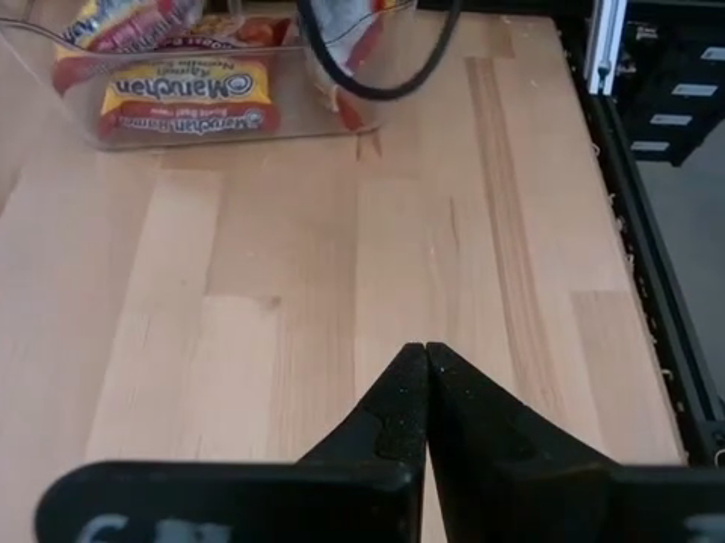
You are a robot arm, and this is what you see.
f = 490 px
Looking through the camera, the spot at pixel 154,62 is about 32 cm away.
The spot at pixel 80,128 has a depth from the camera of 36 cm.
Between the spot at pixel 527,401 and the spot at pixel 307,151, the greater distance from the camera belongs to the spot at pixel 307,151.
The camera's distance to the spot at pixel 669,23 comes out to 47 cm.
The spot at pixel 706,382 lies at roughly 29 cm from the camera.
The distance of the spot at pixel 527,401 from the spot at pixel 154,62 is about 32 cm.
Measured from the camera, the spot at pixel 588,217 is 35 cm away.
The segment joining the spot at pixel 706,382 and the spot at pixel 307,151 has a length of 31 cm.
